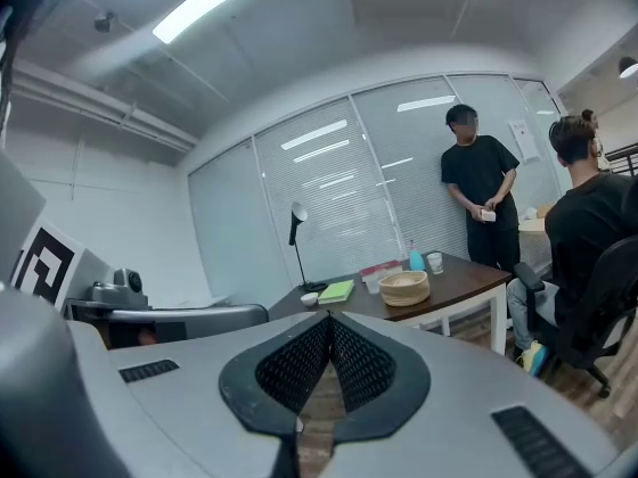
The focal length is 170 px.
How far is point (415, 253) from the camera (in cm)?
90.4
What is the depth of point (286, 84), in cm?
157.9
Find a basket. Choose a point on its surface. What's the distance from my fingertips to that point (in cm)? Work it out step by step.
Where the fingertips would meet: at (320, 308), depth ≈ 10.7 cm
Basket: at (406, 288), depth ≈ 55.8 cm
Ahead = object depth − fingertip depth = 55.8 − 10.7 = 45.1 cm
Right of the fingertips ≈ 27.1 cm
Down from the fingertips ≈ 16.2 cm
Straight-line distance = √(ahead² + right² + down²) = √(45.1² + 27.1² + 16.2²) = 55.1 cm
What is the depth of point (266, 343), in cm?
6.6
